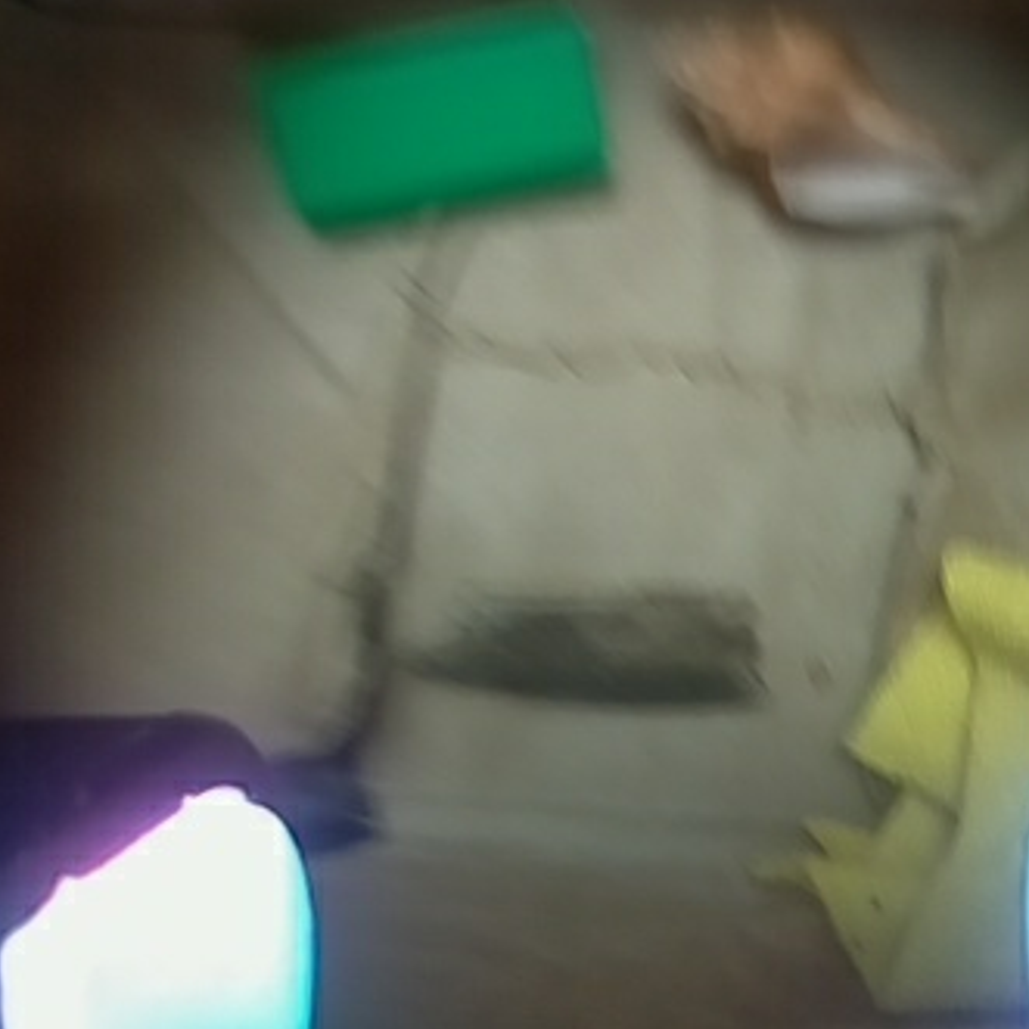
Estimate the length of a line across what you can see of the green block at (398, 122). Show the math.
Real size: about 6.2 cm
Opposite edges: (267, 145), (595, 88)
Size in the image = sqrt((595 - 267)^2 + (145 - 88)^2) = 333 px
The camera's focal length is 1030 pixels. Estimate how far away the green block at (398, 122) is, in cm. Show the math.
Depth = focal length * real size / size in the image = 1030 * 6.2 / 333 = 19.2 cm
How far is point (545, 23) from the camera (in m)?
0.186
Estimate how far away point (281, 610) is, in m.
0.203
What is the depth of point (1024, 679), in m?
0.180
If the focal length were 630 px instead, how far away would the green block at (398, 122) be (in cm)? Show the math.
Depth = focal length * real size / size in the image = 630 * 6.2 / 333 = 11.7 cm
